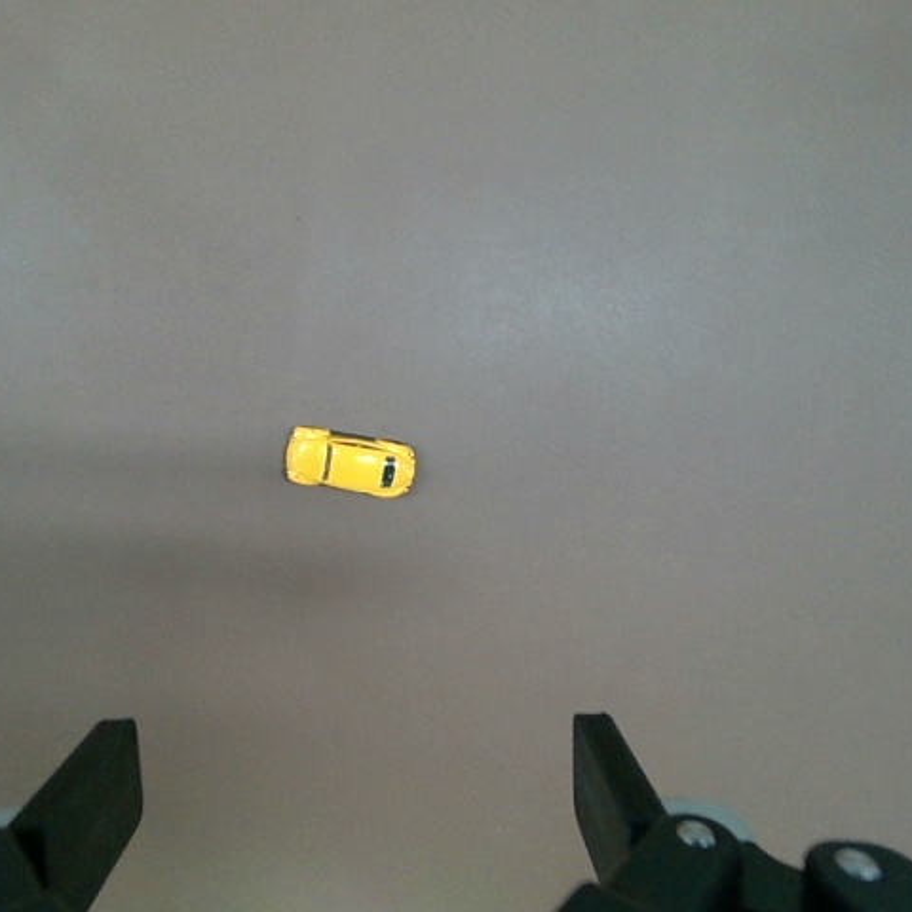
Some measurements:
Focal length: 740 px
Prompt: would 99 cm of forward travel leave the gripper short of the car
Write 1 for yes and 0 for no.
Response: 0

